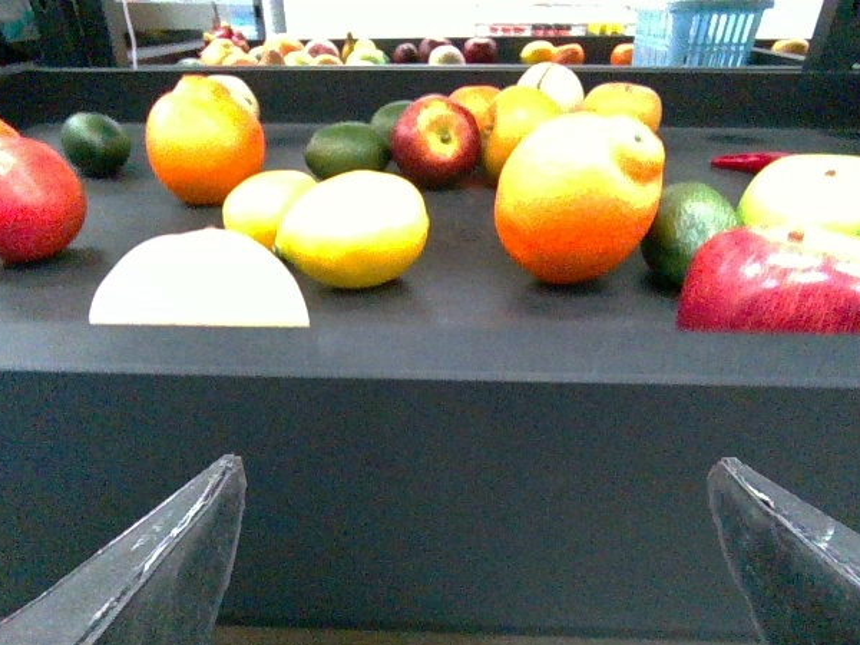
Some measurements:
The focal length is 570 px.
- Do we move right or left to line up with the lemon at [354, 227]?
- Left, I think.
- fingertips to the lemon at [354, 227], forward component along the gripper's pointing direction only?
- Close to 8.7 in.
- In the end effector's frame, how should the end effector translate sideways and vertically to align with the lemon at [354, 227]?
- It's 1.8 in left and 1.0 in down in the gripper's frame.
